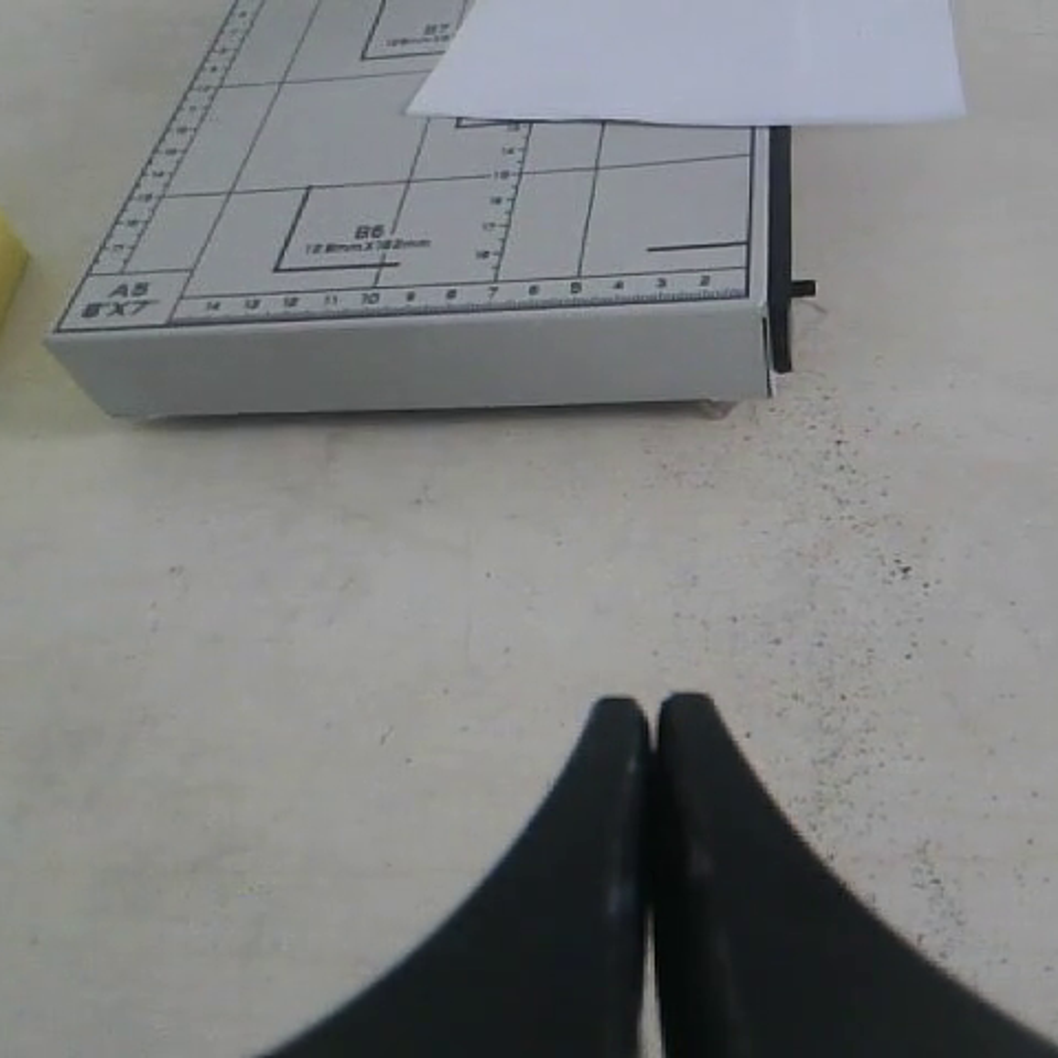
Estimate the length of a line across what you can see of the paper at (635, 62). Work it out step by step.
True span: about 15.7 cm
Edge pixels: (441, 62), (957, 62)
Span in pixels = 957 - 441 = 516 px
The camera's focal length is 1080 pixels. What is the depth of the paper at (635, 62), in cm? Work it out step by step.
Depth = focal length * true span / span in pixels = 1080 * 15.7 / 516 = 32.9 cm
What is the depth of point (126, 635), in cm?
25.9
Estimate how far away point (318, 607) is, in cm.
25.5
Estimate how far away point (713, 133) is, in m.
0.278
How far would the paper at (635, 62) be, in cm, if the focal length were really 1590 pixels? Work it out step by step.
Depth = focal length * true span / span in pixels = 1590 * 15.7 / 516 = 48.4 cm
